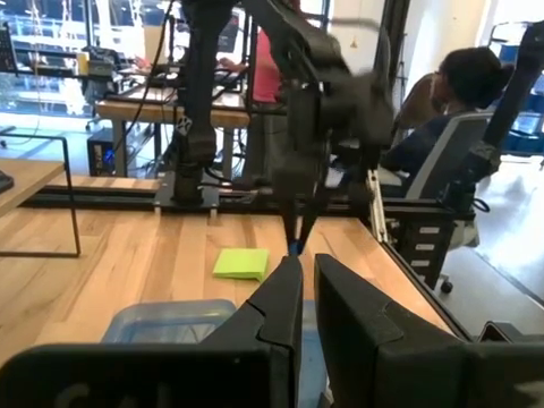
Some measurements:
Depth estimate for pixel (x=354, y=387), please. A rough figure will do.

Roughly 7 cm from the viewpoint.

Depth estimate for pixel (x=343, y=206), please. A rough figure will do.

Roughly 80 cm from the viewpoint.

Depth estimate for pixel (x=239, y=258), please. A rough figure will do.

Roughly 58 cm from the viewpoint.

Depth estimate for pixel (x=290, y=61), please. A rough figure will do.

Roughly 45 cm from the viewpoint.

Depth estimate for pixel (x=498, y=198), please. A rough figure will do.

Roughly 378 cm from the viewpoint.

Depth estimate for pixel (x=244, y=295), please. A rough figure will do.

Roughly 51 cm from the viewpoint.

